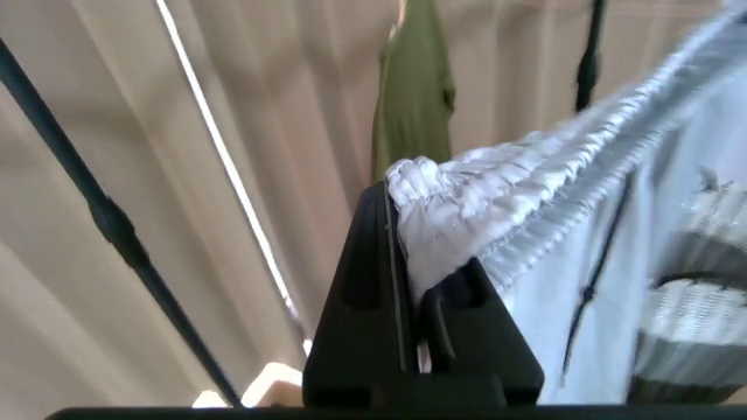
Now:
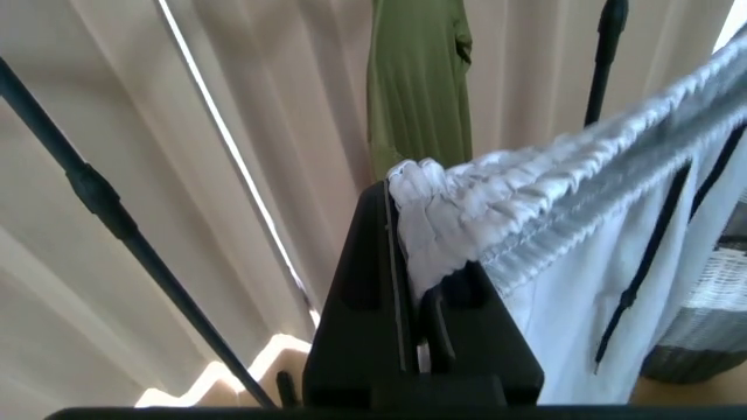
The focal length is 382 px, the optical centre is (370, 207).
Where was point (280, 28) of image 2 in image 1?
[287, 75]
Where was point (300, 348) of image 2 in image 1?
[293, 379]
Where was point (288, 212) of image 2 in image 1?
[287, 244]
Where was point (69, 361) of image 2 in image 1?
[61, 389]
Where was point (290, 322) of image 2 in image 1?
[283, 352]
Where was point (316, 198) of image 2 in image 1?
[314, 231]
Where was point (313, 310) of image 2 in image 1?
[307, 341]
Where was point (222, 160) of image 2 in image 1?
[226, 193]
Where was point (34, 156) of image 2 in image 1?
[50, 187]
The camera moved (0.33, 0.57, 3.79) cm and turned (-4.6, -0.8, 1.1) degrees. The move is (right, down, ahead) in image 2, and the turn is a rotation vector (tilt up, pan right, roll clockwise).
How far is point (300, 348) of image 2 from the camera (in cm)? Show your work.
Match in image 1: (293, 379)
Lens distortion: small
Without the rotation = (293, 379) rotated by (4.6, 0.8, -1.1) degrees = (304, 344)
Disparity in x = 304 - 300 = 4 px, too small to triangulate
Estimated depth ≈ 110.5 cm
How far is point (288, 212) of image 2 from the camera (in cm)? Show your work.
Match in image 1: (287, 244)
Lens distortion: small
Without the rotation = (287, 244) rotated by (4.6, 0.8, -1.1) degrees = (293, 215)
Disparity in x = 293 - 288 = 5 px, too small to triangulate
Estimated depth ≈ 82.4 cm
